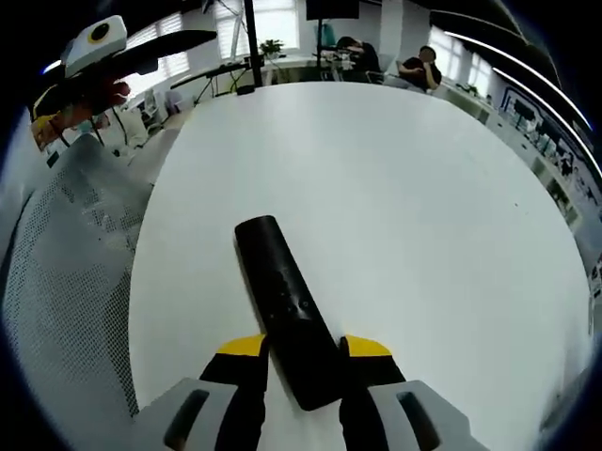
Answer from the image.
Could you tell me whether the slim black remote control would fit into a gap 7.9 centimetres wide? yes
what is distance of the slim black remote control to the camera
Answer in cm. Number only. 10.2
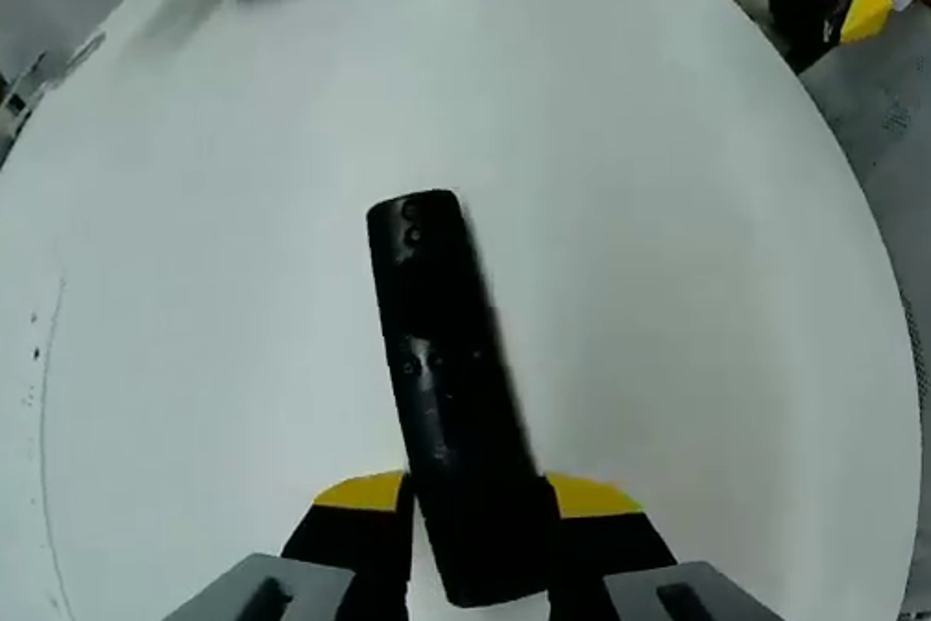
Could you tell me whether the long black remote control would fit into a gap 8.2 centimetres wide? yes
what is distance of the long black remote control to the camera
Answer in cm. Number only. 10.6
